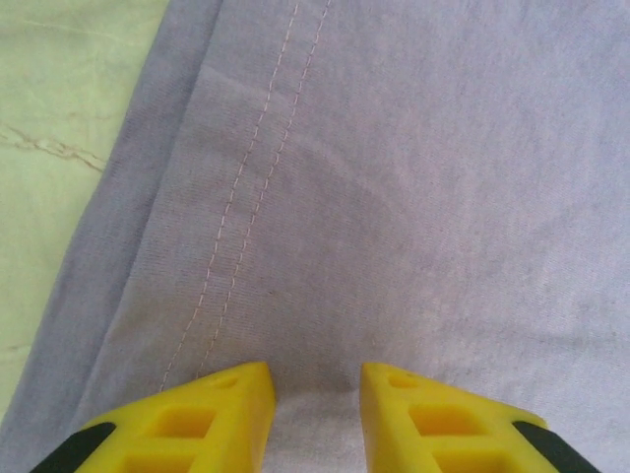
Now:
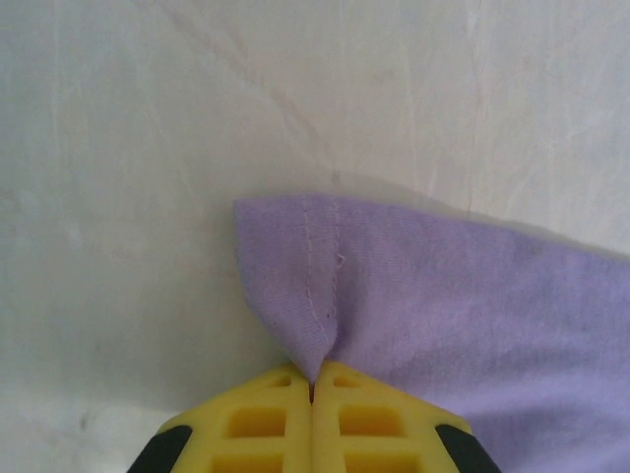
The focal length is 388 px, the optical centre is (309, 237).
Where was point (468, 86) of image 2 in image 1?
out of view
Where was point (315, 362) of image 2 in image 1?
moved
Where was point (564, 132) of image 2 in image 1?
out of view
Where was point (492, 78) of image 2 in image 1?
out of view
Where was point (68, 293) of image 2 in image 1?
out of view
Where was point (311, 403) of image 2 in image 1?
on the gripper
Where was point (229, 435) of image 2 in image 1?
on the gripper
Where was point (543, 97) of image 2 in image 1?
out of view
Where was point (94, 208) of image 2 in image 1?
out of view
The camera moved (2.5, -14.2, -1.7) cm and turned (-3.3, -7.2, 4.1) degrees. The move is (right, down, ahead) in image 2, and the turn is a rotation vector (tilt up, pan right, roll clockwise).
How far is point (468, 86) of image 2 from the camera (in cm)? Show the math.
In image 1: out of view, so can't triangulate
Depth by eye ≈ 8.8 cm
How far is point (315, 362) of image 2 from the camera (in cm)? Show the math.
In image 1: it moved, so can't triangulate
Depth by eye ≈ 8.4 cm
